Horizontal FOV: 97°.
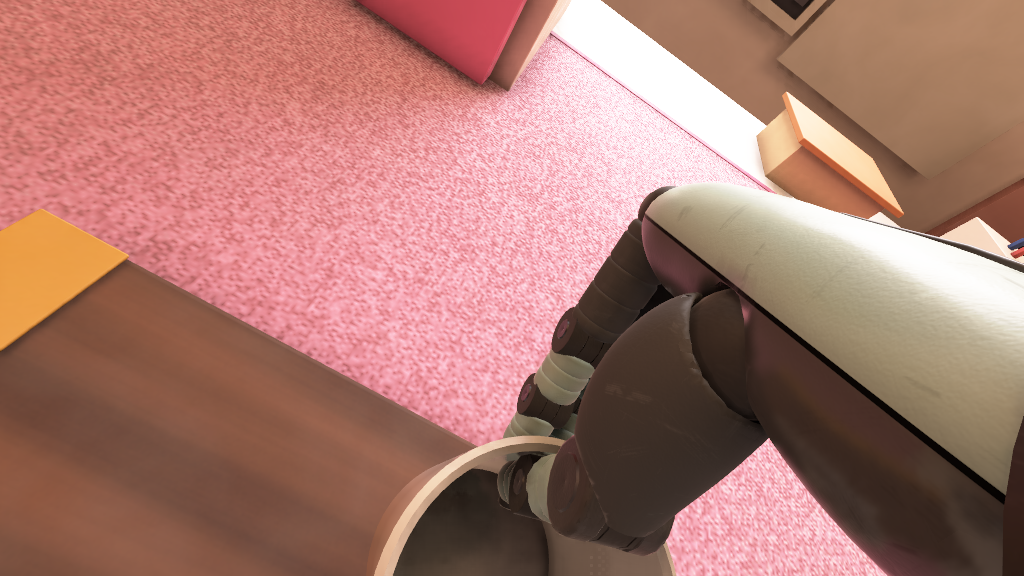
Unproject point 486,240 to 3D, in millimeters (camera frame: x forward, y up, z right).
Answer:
(416, 44, -23)

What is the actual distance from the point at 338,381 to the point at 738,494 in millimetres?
349

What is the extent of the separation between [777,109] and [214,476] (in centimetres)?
277.9

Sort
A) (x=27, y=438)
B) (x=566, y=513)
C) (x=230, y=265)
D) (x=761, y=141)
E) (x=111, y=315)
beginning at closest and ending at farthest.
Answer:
(x=566, y=513) → (x=27, y=438) → (x=111, y=315) → (x=230, y=265) → (x=761, y=141)

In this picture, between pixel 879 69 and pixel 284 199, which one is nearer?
pixel 284 199

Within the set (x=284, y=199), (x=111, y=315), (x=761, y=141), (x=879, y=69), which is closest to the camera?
(x=111, y=315)

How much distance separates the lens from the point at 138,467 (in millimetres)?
191

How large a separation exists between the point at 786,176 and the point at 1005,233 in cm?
255.2

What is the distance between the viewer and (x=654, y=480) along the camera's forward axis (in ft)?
0.261

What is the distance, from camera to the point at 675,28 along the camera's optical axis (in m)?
2.198

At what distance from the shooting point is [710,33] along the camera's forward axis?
2.173 metres

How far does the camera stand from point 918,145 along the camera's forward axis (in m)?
2.190

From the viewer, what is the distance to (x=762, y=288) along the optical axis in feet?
0.218

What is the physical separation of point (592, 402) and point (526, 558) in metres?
0.132

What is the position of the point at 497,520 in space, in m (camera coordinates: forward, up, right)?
(0.186, -0.096, -0.006)

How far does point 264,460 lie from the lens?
0.213 m

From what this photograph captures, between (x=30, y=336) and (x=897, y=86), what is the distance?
9.369 ft

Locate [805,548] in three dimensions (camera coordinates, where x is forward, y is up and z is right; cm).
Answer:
(39.5, -22.8, 25.6)

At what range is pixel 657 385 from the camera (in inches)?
2.95

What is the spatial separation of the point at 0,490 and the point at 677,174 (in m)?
0.731

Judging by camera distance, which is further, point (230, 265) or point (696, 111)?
point (696, 111)

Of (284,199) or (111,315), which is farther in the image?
(284,199)

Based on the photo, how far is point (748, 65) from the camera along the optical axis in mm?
2221
